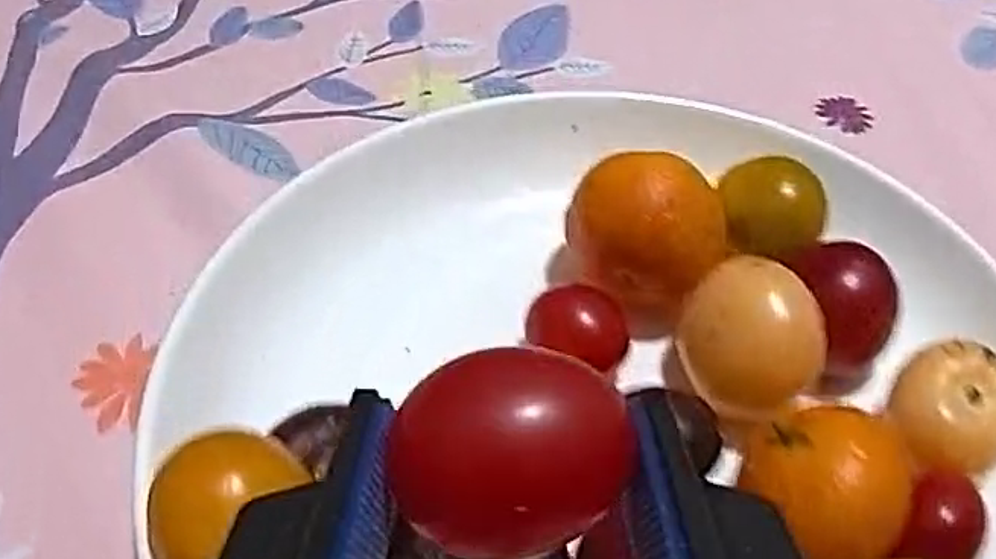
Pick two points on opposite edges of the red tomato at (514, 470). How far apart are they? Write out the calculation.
True size ≈ 2.6 cm
Edges: (480, 351), (538, 554)
Size in the image = √((538 - 480)² + (554 - 351)²) = 211 px
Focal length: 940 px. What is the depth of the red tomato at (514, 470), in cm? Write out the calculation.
Depth = focal length × true size / size in the image = 940 × 2.6 / 211 = 11.6 cm
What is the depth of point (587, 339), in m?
0.24
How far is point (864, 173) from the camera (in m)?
0.30
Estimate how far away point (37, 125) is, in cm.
33.5
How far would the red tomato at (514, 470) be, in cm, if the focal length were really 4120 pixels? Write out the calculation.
Depth = focal length × true size / size in the image = 4120 × 2.6 / 211 = 50.8 cm
